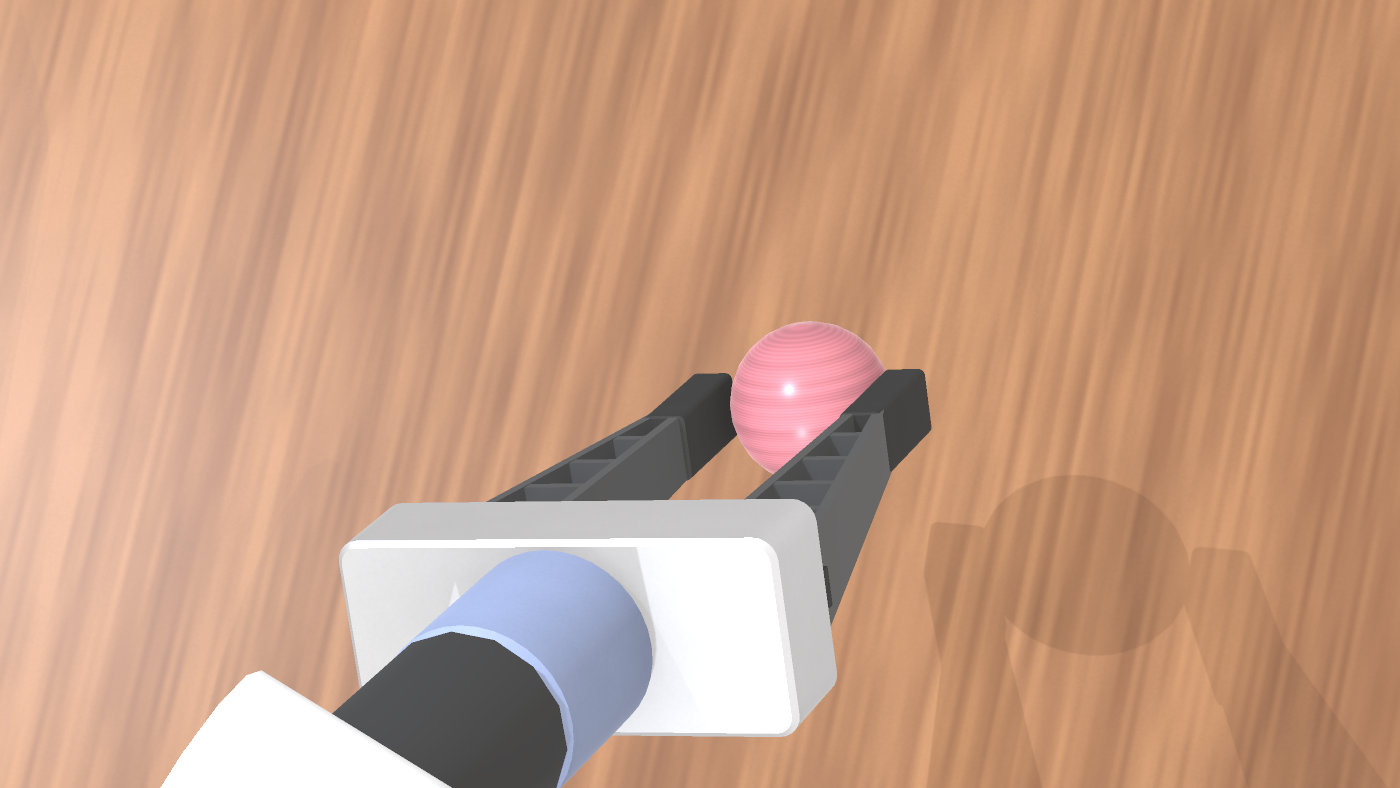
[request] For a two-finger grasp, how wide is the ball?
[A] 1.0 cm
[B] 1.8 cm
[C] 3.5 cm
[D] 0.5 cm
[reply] C
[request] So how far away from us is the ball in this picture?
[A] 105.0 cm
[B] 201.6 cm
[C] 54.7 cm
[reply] A
